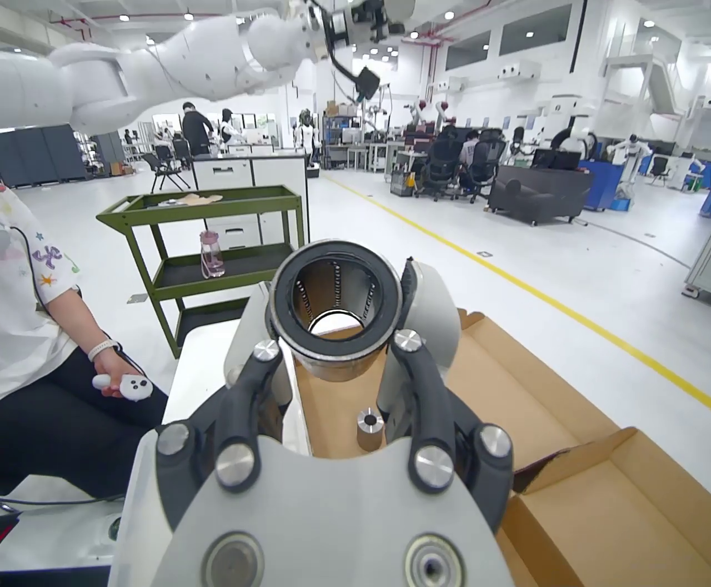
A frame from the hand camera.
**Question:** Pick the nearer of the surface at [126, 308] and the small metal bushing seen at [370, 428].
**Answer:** The small metal bushing seen at [370, 428]

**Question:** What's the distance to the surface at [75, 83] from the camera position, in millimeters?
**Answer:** 345 mm

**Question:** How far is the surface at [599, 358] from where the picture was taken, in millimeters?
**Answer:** 1262 mm

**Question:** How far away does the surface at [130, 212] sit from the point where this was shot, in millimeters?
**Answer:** 890 mm

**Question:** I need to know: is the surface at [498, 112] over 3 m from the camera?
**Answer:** Yep

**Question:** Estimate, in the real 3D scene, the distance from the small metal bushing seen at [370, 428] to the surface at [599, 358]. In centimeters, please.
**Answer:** 156.1 cm

